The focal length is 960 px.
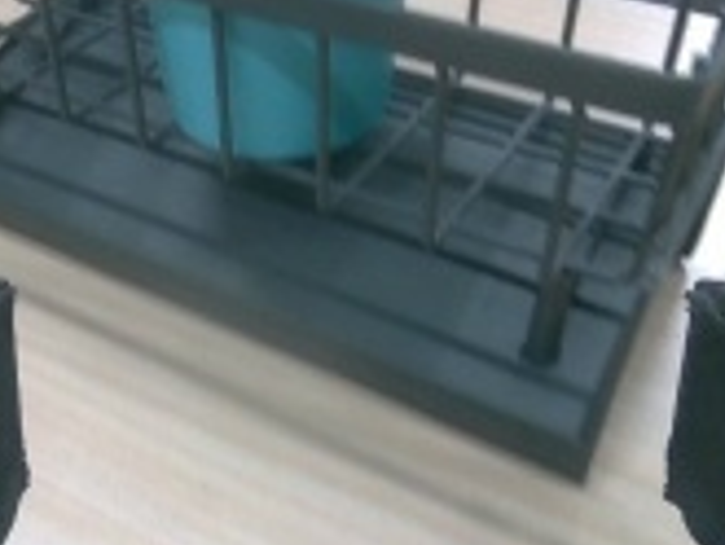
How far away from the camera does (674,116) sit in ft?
0.551

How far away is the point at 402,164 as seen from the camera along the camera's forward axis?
26.8 centimetres

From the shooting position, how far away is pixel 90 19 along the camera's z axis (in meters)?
0.310

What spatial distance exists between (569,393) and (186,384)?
0.095 m

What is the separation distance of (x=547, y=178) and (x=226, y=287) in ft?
0.296

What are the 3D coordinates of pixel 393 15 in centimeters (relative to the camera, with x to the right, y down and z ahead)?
(0.5, -4.9, 18.2)

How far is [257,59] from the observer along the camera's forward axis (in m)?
0.220

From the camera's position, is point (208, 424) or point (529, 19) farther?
point (529, 19)

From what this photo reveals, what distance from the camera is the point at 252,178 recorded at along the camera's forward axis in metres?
0.273

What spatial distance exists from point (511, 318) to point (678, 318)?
0.062 meters

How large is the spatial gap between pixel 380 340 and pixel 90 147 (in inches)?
4.53

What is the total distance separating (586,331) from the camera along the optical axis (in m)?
0.235

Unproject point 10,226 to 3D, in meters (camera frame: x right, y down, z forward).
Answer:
(-0.110, -0.015, 0.288)

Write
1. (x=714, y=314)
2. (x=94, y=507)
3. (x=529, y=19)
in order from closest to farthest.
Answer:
(x=714, y=314) < (x=94, y=507) < (x=529, y=19)

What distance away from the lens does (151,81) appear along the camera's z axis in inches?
11.82

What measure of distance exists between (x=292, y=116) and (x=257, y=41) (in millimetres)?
22

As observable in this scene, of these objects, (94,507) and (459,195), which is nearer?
(94,507)

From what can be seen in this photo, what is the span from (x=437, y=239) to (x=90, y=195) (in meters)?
0.104

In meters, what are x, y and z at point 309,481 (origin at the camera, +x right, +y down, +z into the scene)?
(-0.013, 0.049, 0.225)

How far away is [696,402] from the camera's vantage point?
0.097m

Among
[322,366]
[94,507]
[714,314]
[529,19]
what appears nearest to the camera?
[714,314]

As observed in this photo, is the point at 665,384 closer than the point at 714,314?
No

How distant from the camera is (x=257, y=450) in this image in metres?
0.231
